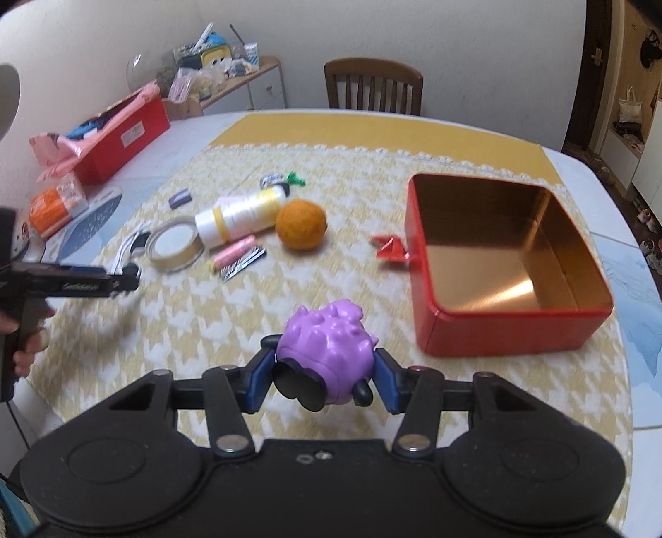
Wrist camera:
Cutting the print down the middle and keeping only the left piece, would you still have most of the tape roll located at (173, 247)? Yes.
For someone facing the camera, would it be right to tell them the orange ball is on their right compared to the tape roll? No.
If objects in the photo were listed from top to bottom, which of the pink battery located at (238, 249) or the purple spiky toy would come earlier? The pink battery.
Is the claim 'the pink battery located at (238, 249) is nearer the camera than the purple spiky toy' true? No.
